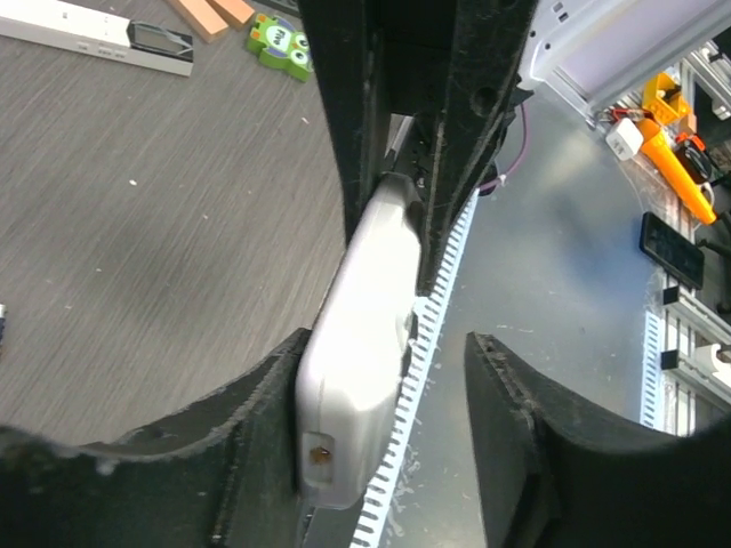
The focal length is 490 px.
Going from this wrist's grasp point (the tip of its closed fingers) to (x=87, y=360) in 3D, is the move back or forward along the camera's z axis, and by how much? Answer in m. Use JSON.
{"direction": "forward", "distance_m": 0.223}

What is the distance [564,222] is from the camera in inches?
27.13

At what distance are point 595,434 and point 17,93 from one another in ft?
1.59

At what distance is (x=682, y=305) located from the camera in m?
0.73

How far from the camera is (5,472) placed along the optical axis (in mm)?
34

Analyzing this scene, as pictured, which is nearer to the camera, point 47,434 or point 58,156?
point 47,434

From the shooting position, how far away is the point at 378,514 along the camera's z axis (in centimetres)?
43.2

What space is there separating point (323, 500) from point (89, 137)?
407 millimetres

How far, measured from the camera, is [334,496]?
116 millimetres

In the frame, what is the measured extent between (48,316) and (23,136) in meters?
0.14

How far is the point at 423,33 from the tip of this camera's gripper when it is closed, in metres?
0.10

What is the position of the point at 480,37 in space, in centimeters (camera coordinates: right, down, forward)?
(3.3, -6.8, 13.9)

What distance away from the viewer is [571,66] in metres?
0.78

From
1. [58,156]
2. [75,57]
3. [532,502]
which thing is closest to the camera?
[532,502]

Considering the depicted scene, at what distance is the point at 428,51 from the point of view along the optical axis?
0.17 m

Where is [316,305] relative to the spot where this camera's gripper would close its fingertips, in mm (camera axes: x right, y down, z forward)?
(-54, 11, 322)

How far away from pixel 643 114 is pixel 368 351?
3.222 feet

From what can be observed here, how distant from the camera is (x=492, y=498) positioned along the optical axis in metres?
0.10

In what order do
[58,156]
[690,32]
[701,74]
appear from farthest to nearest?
[701,74] > [690,32] > [58,156]

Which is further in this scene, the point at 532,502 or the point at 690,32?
the point at 690,32

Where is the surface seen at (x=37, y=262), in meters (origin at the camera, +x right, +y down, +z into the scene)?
(-0.238, -0.009, 0.377)

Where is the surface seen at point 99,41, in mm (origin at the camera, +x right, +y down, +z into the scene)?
(-220, -194, 428)

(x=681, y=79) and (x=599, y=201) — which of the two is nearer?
(x=599, y=201)

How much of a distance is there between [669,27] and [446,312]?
559 mm

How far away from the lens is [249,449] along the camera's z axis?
7.6 centimetres

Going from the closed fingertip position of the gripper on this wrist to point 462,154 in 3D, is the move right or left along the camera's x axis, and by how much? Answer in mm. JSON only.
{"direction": "right", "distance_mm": 23}

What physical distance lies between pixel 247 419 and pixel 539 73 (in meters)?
0.47
